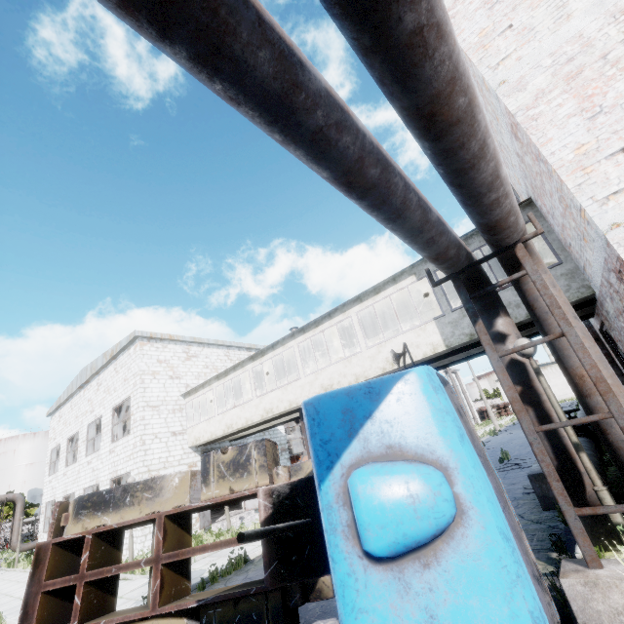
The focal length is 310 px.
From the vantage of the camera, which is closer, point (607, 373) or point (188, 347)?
point (607, 373)

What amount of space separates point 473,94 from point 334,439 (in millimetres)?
3666

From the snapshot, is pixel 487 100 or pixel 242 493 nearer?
pixel 242 493

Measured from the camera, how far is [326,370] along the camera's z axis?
40.9 feet

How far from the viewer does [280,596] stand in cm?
487

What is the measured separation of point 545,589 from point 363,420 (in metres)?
2.74

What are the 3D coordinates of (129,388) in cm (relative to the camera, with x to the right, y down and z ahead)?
(-1067, 447, 1820)

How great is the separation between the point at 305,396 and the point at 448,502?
10.2m

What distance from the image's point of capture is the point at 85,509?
6.31 m

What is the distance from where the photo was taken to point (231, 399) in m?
21.4

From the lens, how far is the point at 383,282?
11.5 meters

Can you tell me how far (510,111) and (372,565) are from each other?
7.41 metres

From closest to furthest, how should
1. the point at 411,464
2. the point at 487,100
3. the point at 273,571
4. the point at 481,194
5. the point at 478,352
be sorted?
1. the point at 411,464
2. the point at 481,194
3. the point at 273,571
4. the point at 487,100
5. the point at 478,352

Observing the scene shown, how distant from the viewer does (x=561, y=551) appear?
554 centimetres

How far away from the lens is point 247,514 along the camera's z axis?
58.7ft

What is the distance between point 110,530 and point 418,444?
6399mm

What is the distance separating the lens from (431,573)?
9.54ft

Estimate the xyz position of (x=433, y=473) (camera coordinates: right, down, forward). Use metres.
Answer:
(1.22, 1.63, 3.14)

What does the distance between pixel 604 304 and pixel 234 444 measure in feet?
63.9

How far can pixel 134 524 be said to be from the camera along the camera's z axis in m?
5.90

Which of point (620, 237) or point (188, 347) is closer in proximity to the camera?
point (620, 237)

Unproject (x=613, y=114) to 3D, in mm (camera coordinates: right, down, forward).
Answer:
(4621, -3023, 4777)

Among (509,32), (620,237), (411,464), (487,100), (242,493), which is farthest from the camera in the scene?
(487,100)
